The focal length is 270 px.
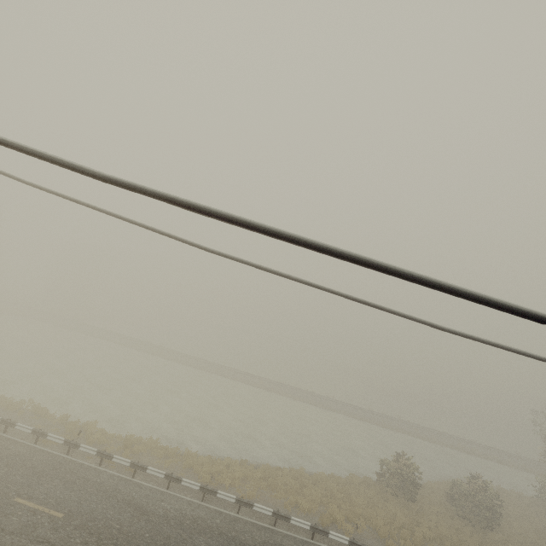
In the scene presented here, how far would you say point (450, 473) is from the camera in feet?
97.3

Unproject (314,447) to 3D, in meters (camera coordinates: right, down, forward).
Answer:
(4.09, 17.23, 26.97)

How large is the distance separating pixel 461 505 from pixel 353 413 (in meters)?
21.5

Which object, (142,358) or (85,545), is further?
(142,358)

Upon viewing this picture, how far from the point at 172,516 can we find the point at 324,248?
16.8m

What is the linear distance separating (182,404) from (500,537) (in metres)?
27.5

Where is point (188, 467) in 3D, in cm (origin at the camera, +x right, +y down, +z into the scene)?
(-535, 1242, 1739)

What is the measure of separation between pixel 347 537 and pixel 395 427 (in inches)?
1187

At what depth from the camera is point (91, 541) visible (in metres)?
10.6

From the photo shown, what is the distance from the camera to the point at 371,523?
660 inches

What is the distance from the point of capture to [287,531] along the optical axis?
1412 cm

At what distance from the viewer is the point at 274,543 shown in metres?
13.1

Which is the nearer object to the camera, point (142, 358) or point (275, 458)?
point (275, 458)

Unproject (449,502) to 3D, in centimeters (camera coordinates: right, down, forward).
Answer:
(1388, 1812, 2152)

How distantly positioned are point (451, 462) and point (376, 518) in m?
23.3

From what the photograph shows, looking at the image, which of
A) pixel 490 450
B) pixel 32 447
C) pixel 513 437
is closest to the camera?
pixel 32 447

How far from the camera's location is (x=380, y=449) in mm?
31500

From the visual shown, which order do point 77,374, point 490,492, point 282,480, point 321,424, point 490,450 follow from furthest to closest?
point 490,450, point 321,424, point 77,374, point 490,492, point 282,480

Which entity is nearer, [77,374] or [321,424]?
[77,374]
